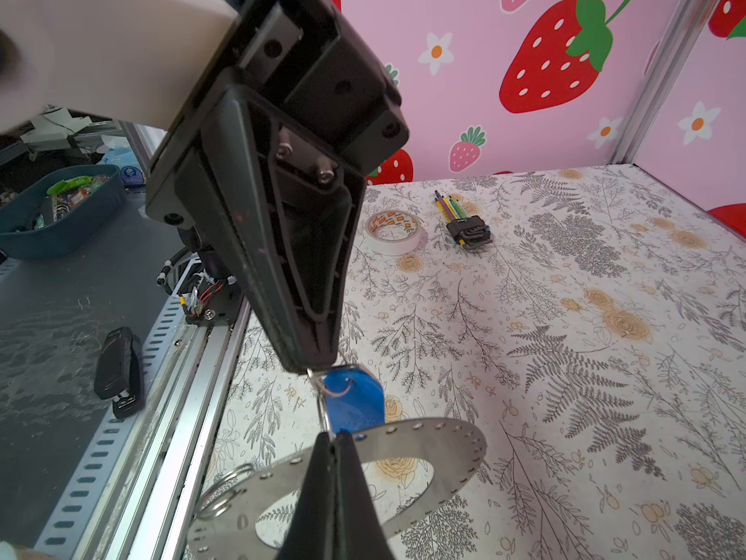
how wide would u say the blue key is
about 2.2cm

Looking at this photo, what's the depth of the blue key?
about 10.9cm

